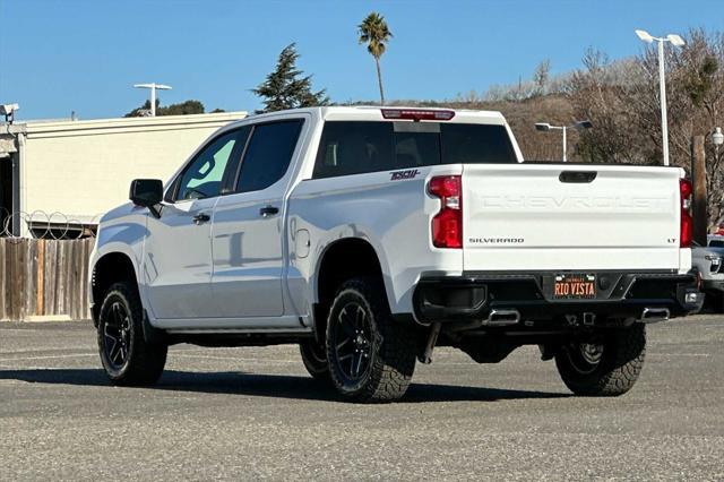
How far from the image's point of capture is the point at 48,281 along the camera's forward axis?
107 ft

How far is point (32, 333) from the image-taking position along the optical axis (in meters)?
26.5

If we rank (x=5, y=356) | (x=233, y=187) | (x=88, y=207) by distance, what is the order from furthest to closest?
(x=88, y=207)
(x=5, y=356)
(x=233, y=187)

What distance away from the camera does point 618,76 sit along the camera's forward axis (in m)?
64.1

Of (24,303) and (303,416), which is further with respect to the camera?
(24,303)

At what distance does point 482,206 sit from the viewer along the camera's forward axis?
400 inches

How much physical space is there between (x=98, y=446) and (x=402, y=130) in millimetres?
4599

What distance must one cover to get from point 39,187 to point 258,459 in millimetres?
30141

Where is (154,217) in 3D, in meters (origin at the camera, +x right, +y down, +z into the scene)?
(-1.76, -0.20, 13.38)

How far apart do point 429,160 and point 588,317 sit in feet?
7.56

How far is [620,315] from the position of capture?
1072 cm

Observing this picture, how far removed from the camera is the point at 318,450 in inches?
322

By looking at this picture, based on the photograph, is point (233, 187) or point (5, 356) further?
point (5, 356)

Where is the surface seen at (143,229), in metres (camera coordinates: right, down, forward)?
(-1.88, -0.10, 13.55)

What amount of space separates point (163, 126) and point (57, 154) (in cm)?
338

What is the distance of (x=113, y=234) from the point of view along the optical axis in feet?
45.9

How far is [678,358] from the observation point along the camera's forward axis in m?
17.0

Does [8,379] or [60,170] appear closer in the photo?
[8,379]

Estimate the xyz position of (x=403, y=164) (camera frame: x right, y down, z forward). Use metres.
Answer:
(0.32, -0.59, 12.25)

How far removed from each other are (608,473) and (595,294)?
3.40m

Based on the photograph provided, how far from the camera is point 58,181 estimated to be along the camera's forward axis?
123ft

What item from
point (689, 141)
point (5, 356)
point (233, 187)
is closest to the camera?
point (233, 187)

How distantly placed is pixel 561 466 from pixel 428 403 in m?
3.57
